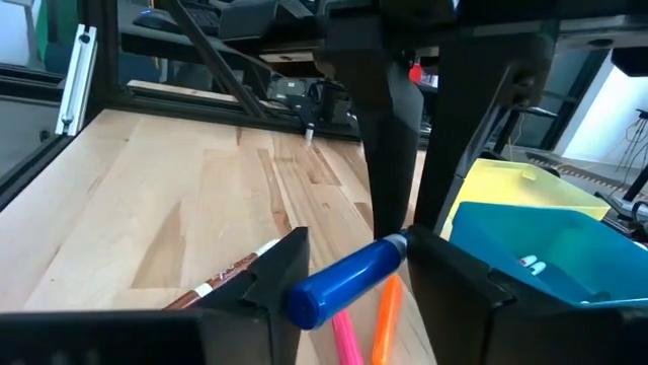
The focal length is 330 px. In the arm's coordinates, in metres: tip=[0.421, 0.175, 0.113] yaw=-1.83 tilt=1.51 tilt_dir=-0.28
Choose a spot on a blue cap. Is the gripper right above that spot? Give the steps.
Blue cap: pixel (342, 281)
Where the gripper would land: below the picture
Offset right in the picture ≈ -0.008 m
Offset up in the picture ≈ -0.029 m, ignoring height (the point only appears above the landing spot because of the viewpoint)
Picture right, in the arm's axes = (cos(yaw), sin(yaw)) = (cos(-1.83), sin(-1.83)) = (-0.256, -0.967)
Picture up, in the arm's axes = (-sin(yaw), cos(yaw)) = (0.967, -0.256)
Move = offset right * picture right + offset up * picture up = -0.008 * (-0.256, -0.967) + (-0.029) * (0.967, -0.256) = (-0.026, 0.015) m
Target = tip + move = (0.421, 0.175) + (-0.026, 0.015) = (0.395, 0.190) m
Distance to move = sqrt((-0.026)^2 + 0.015^2) = 0.030 m
Lined up (within 0.02 m)? 0.030 >= 0.02, so no
